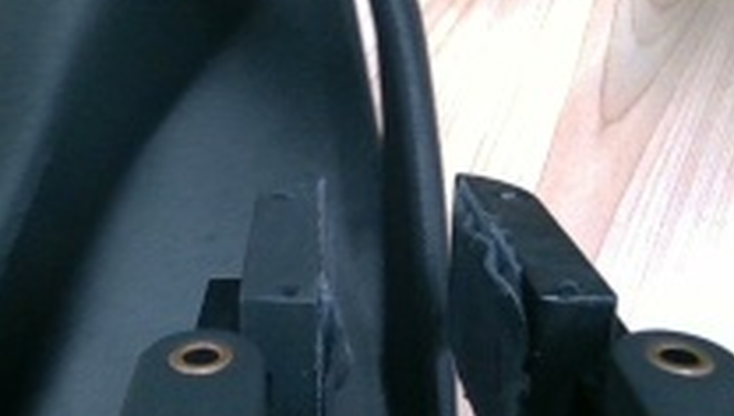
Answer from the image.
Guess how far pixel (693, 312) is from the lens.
189 millimetres
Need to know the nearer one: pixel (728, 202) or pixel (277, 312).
Pixel (277, 312)
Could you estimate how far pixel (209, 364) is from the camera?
71 millimetres
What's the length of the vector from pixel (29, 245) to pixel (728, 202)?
170 millimetres
